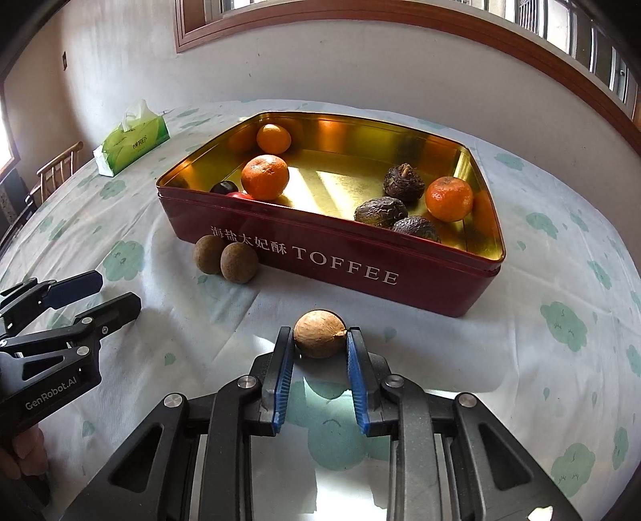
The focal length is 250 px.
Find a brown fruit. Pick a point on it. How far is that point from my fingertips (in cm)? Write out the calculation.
Where the fingertips would meet: pixel (321, 340), depth ≈ 12.9 cm
Brown fruit: pixel (319, 333), depth ≈ 11.0 cm
Forward = object depth - fingertip depth = 11.0 - 12.9 = -1.9 cm
Right of the fingertips ≈ -0.1 cm
Down from the fingertips ≈ -0.9 cm
Straight-line distance = √(forward² + right² + down²) = √((-1.9)² + (-0.1)² + (-0.9)²) = 2.1 cm
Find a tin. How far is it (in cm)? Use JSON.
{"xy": [361, 277], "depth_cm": 13.7}
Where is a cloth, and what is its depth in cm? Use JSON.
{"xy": [521, 361], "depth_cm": 11.2}
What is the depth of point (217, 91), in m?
0.60
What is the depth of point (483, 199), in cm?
14.3
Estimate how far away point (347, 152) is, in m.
0.26
